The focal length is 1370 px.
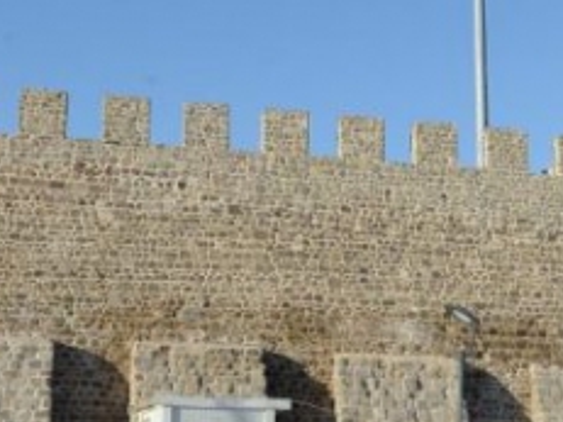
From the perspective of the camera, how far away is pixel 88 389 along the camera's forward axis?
64.5 feet

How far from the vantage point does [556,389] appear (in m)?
21.3

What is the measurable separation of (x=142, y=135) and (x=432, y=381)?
18.9 feet

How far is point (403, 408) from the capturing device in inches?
803

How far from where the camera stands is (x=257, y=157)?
21.2 m

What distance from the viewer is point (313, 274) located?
68.7 feet

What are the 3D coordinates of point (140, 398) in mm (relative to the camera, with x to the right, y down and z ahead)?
(-1989, 2644, 19444)

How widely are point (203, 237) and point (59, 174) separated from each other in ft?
7.63

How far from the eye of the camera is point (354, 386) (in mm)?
20365

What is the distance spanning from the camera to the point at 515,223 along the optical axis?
2192 cm

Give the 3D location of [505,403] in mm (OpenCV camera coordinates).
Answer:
(3466, 2976, 21212)

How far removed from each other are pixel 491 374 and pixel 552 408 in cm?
105

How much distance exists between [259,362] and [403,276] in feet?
9.22

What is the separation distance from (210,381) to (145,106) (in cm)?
435

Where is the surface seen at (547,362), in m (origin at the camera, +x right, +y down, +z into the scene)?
(4.19, 2.38, 21.60)

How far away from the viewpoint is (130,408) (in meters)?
19.6

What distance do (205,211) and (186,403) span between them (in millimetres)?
3528

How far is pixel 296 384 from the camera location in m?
20.4
